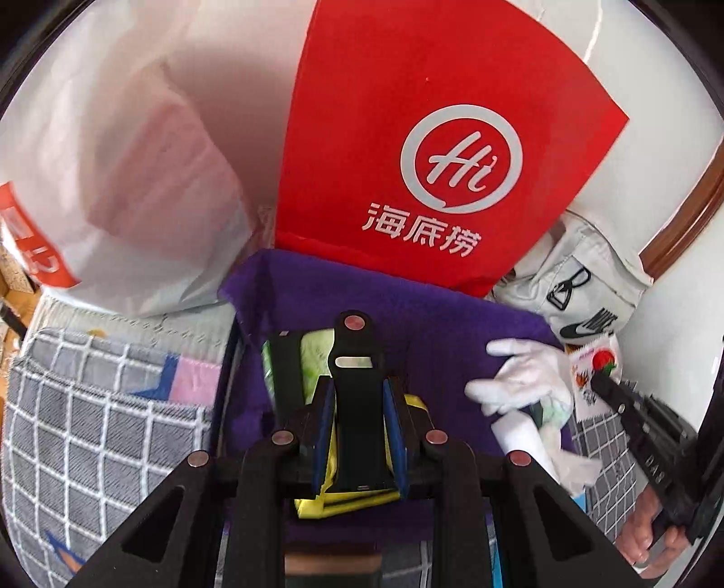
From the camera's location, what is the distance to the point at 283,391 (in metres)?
0.170

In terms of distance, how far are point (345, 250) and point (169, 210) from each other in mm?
142

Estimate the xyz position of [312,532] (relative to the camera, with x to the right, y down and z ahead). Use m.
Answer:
(-0.027, 0.130, 0.127)

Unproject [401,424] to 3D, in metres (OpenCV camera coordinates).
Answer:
(0.014, 0.036, 0.087)

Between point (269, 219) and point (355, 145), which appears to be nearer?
point (355, 145)

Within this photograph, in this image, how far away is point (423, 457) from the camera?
0.242 feet

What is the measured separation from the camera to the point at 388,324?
25.2cm

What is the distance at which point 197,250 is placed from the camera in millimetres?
166

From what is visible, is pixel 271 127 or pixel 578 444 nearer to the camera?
pixel 271 127

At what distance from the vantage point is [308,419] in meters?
0.088

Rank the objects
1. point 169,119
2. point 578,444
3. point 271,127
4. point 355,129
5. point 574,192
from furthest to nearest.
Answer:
point 578,444 → point 271,127 → point 574,192 → point 355,129 → point 169,119

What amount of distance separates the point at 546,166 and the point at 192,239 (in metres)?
0.249

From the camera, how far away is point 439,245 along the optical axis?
217 mm

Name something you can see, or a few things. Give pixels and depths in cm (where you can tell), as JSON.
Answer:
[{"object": "sachet", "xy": [593, 362]}, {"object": "purple cloth", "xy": [453, 317], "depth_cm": 26.8}, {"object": "white glove", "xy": [521, 376], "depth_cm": 20.5}]

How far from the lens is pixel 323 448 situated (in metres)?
0.079

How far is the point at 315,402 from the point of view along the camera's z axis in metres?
0.098

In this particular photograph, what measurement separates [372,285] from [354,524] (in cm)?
18.8

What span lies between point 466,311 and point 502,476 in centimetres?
22.1
